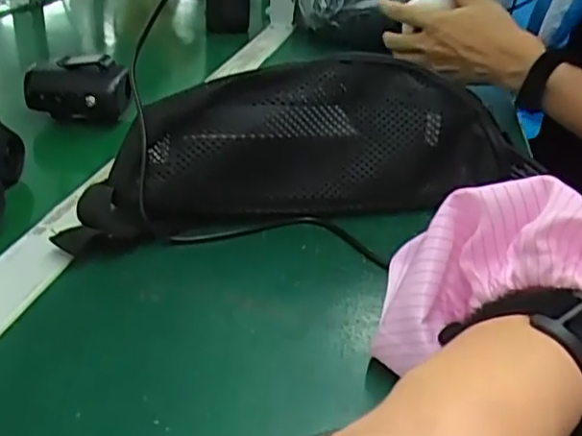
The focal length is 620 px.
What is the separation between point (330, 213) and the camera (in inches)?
16.71

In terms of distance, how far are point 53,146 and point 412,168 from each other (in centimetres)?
32.7

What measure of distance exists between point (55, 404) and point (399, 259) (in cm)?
18.3

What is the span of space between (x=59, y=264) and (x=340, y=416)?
0.594ft

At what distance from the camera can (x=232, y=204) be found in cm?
40.7

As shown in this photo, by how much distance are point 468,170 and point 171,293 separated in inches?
9.18

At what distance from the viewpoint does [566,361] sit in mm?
220

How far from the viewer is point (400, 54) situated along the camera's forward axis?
28.97 inches

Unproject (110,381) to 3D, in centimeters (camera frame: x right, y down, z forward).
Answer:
(-8.1, 7.4, 28.0)

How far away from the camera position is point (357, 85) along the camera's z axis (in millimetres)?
419

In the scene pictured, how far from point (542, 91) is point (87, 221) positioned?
1.523 ft

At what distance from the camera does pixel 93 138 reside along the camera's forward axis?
0.57 m

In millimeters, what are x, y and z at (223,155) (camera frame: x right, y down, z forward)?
(-43, -40, 398)

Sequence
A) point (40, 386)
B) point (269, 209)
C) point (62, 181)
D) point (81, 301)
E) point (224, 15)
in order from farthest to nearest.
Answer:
point (224, 15) → point (62, 181) → point (269, 209) → point (81, 301) → point (40, 386)

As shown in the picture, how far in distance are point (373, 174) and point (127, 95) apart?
25.6cm

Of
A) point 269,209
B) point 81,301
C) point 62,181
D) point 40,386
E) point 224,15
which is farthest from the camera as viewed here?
point 224,15

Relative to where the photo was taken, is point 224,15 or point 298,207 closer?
point 298,207

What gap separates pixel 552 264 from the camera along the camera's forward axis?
0.26 m

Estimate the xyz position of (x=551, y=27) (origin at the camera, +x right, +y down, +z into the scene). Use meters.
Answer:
(0.272, -0.199, 0.648)

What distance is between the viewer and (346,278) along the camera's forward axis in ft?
1.21

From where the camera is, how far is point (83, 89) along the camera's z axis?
0.54 metres

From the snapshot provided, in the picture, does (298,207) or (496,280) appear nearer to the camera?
(496,280)

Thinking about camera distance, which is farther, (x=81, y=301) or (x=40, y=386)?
(x=81, y=301)
